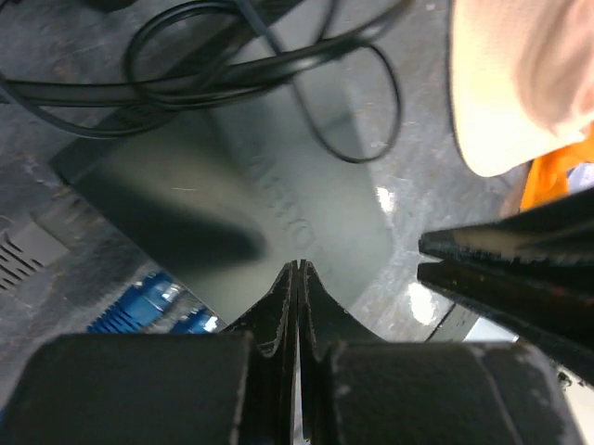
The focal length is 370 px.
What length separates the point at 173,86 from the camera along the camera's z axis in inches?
3.37

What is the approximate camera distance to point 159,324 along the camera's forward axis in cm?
15.8

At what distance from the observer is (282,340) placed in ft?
0.243

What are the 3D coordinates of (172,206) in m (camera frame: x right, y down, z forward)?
(-0.041, -0.006, 0.115)

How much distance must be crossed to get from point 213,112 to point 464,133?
0.234 metres

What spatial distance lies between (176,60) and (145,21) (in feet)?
0.047

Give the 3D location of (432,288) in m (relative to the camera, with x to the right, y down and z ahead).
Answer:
(0.052, 0.026, 0.144)

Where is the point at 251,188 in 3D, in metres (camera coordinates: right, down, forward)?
(-0.019, -0.013, 0.135)

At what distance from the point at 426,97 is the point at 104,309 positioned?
21.9cm

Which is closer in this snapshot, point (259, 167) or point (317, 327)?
point (317, 327)

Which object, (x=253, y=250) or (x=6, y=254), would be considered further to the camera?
(x=253, y=250)

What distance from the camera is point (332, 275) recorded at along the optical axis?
0.193 metres

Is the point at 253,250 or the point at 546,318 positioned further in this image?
the point at 253,250

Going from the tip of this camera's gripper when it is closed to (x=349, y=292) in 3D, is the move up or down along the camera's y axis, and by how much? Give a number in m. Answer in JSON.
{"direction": "down", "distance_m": 0.021}

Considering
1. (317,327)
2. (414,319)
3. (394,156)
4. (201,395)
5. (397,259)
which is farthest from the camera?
(414,319)

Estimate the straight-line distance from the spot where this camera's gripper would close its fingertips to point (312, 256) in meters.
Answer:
0.027

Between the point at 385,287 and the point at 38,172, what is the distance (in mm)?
253

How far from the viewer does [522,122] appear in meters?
0.295

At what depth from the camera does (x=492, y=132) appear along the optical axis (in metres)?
0.299

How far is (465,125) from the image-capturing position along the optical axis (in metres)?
0.278

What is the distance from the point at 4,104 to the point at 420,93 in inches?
8.33

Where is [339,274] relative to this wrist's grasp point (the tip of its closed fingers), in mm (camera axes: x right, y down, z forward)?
(22, 9, 47)

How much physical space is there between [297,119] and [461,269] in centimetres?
8.6

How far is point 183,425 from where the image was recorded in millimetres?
29

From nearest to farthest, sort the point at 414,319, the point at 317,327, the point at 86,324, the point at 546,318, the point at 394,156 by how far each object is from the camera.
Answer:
the point at 317,327
the point at 546,318
the point at 86,324
the point at 394,156
the point at 414,319

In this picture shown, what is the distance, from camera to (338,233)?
18.2 cm

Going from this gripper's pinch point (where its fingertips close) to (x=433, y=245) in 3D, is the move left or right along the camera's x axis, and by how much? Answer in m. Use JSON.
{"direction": "right", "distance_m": 0.051}
